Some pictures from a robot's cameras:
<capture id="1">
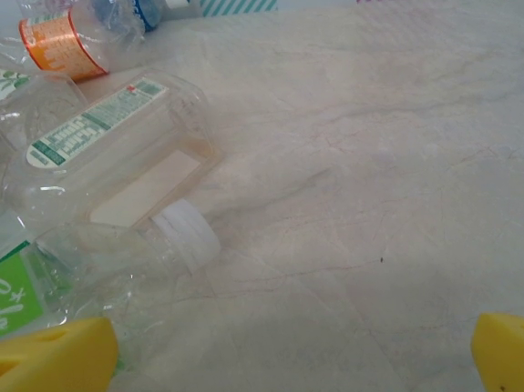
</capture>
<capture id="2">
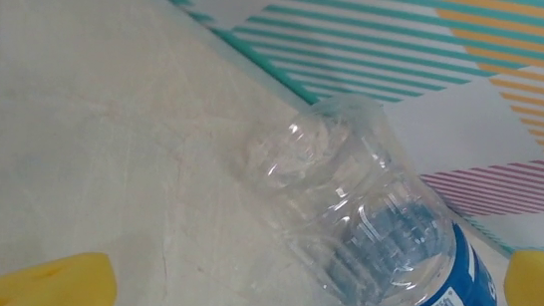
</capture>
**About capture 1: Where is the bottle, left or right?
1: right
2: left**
2: left

